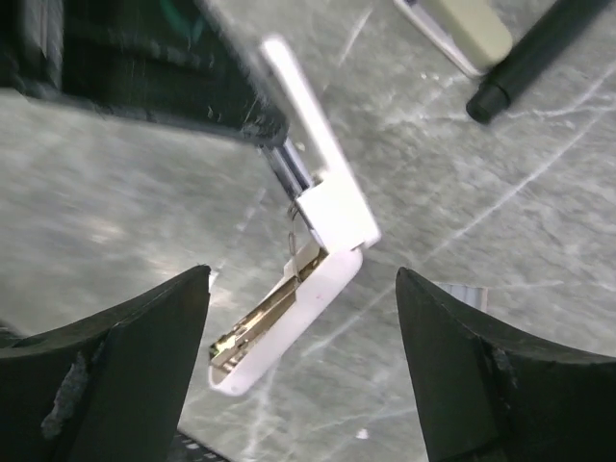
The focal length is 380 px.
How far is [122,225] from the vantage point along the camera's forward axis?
31.9 centimetres

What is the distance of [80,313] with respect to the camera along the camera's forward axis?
316 millimetres

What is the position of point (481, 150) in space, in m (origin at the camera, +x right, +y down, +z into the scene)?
(0.142, -0.066, 0.320)

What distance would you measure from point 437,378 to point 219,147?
0.891 feet

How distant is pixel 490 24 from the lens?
11.19 inches

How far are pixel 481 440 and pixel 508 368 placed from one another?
0.87 inches

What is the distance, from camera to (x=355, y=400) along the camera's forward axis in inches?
12.23

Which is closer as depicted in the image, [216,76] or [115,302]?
[216,76]

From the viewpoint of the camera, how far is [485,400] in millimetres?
70

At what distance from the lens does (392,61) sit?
1.063 feet

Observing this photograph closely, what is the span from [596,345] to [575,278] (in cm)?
5.7

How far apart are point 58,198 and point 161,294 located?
27.5 centimetres

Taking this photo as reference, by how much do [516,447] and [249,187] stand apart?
0.280m

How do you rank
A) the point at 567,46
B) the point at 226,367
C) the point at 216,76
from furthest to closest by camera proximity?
the point at 567,46
the point at 226,367
the point at 216,76

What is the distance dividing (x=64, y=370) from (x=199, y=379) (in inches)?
10.67

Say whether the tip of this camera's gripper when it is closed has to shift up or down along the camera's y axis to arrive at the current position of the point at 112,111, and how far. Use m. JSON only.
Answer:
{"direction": "up", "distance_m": 0.058}

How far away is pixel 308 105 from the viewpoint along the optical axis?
0.152 metres

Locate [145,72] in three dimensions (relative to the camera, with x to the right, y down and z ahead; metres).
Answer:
(-0.059, -0.055, 0.132)

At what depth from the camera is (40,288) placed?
0.317 meters

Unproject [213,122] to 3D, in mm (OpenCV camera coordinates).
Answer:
(-39, -41, 145)

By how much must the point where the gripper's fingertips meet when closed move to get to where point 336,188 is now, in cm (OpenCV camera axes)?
(1.5, -3.7, 2.0)

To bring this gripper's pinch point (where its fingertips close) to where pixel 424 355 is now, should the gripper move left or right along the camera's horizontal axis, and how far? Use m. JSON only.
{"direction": "right", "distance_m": 0.037}

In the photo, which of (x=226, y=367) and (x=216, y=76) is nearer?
(x=216, y=76)

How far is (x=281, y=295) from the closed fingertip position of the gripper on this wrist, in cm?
4.7

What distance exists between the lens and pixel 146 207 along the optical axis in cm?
31.9

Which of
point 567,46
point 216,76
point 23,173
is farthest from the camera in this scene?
point 23,173

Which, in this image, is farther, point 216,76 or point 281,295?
point 281,295
